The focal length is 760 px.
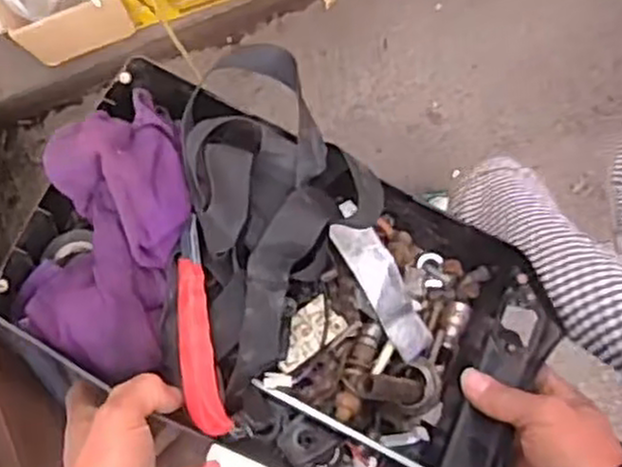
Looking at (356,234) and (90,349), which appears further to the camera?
(356,234)

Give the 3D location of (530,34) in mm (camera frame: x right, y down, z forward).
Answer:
(379, -344, 1327)

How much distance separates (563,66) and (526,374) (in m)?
0.909

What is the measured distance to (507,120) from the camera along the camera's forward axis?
4.308 ft

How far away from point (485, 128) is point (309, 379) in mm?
885

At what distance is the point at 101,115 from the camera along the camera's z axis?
0.501 metres

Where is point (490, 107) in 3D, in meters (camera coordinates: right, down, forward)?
(0.310, -0.217, 1.323)

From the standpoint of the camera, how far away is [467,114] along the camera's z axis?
1.327 m

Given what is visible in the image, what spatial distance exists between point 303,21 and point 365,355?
3.129 feet

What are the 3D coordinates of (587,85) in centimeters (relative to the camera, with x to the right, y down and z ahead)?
(46.6, -24.9, 130.1)

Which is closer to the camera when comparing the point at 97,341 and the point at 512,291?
the point at 97,341

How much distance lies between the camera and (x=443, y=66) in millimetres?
1342

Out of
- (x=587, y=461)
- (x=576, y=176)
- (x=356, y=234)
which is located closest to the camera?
(x=587, y=461)

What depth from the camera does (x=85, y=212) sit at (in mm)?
520

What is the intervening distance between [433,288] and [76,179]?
0.282 metres

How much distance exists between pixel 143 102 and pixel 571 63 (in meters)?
0.994

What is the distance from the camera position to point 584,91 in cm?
130.1

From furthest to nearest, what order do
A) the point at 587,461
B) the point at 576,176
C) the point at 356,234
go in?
the point at 576,176
the point at 356,234
the point at 587,461

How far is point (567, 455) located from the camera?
467 millimetres

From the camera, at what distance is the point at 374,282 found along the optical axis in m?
0.548

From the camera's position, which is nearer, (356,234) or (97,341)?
(97,341)

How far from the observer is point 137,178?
47.9 centimetres

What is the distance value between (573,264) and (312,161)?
20.1cm
